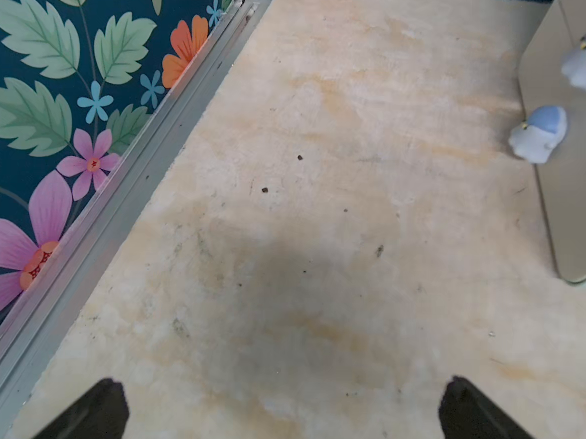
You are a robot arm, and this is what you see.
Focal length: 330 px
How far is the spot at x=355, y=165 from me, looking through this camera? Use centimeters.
24.3 centimeters.
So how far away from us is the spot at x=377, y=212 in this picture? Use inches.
8.9 inches.
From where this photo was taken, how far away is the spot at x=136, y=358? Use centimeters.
19.8 centimeters.
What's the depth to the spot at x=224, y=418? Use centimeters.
18.0 centimeters.
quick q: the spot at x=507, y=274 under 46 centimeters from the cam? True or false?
True.
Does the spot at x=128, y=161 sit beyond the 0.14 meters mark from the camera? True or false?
True.
